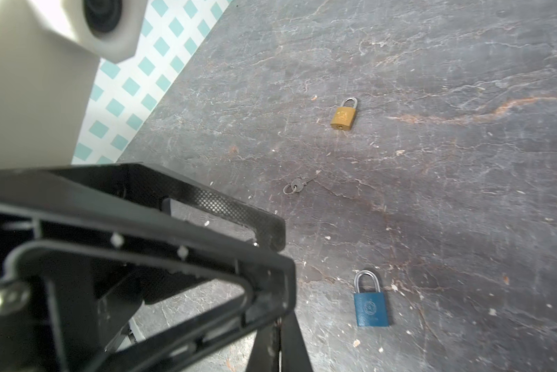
**Does the blue-bodied padlock at column 370, row 301 need to move down or up in the image so that it reaches the brass padlock at column 342, row 120?**
Up

**Is it left or right that the blue-bodied padlock at column 370, row 301 needs to move in order to be horizontally centred in the image?**
Left

**Quick check: is the blue-bodied padlock at column 370, row 301 less than 5 centimetres wide? (yes/no)**
Yes

